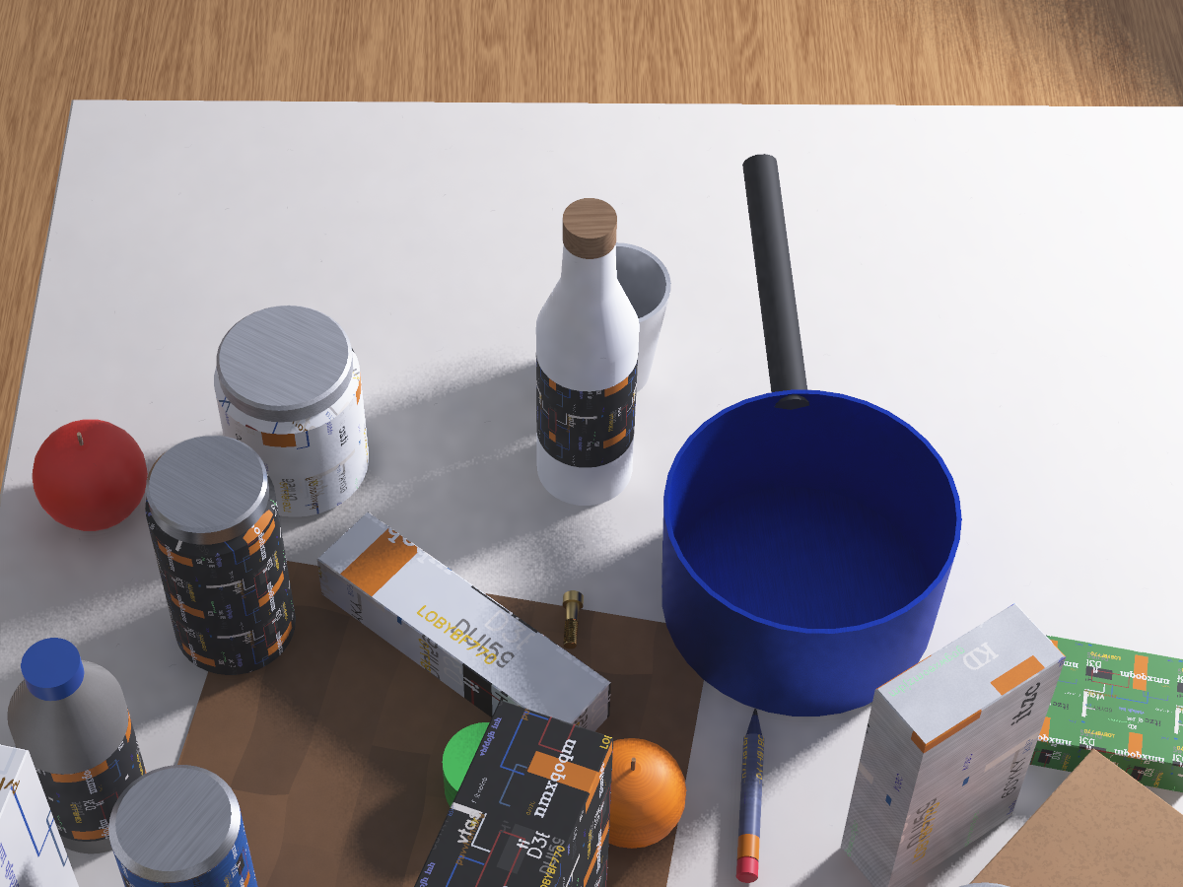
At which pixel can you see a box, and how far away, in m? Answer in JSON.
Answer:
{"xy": [949, 748], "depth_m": 1.158}

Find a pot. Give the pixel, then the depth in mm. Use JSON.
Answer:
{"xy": [802, 523], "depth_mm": 1416}

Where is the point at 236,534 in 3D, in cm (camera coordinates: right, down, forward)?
(-19.2, 4.9, 124.2)

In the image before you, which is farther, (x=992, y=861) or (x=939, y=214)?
(x=939, y=214)

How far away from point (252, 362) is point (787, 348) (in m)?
0.317

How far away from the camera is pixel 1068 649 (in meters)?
1.337

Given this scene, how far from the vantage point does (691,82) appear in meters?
2.712

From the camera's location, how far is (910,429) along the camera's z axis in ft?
4.418

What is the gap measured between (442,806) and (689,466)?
245mm

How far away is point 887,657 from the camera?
4.289 feet

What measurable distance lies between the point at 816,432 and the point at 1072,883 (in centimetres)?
31.4

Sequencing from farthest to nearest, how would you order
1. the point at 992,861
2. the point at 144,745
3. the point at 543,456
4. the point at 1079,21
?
the point at 1079,21 > the point at 543,456 > the point at 144,745 > the point at 992,861

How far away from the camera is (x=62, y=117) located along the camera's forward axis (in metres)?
2.662

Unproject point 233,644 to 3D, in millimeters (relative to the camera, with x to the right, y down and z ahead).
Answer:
(-205, 115, 1317)

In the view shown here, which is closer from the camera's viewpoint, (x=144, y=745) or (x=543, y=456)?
(x=144, y=745)

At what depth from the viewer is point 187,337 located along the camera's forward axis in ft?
4.936

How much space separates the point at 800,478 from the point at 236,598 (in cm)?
36.3

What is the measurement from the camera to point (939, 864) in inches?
50.62

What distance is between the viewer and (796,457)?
1.409 metres
